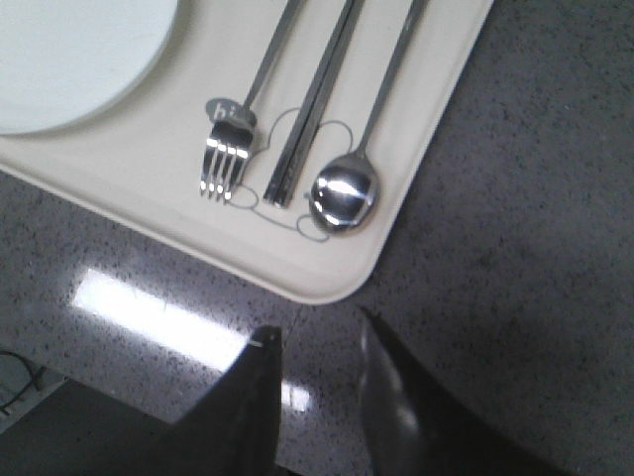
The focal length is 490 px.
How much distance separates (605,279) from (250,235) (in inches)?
7.73

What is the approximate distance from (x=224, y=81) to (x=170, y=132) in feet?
0.144

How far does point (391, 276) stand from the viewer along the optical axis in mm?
272

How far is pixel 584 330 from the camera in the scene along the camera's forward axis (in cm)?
26.3

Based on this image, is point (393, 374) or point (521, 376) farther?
point (521, 376)

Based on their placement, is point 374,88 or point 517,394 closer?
point 517,394

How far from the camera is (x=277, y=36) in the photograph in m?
0.295

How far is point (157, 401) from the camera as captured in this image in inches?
10.46

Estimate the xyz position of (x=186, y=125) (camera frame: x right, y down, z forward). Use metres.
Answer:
(-0.075, -0.060, 0.289)

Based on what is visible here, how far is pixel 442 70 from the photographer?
287mm

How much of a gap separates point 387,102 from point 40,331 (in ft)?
0.774

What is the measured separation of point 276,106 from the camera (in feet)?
0.948

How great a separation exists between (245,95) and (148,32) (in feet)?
0.222

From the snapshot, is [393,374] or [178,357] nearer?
[393,374]

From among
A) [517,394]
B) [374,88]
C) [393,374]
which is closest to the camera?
[393,374]

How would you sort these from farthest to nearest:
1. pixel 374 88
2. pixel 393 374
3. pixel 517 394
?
pixel 374 88 > pixel 517 394 > pixel 393 374

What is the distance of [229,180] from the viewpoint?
0.925ft

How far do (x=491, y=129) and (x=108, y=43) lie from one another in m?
0.232

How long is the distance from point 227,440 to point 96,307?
0.235 m

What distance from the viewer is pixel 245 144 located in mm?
280

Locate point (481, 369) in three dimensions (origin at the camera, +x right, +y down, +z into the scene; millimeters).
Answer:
(90, 76, 262)

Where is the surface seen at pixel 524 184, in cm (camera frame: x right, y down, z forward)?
(11.9, -2.3, 27.7)

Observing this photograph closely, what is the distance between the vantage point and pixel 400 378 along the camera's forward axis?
0.086m
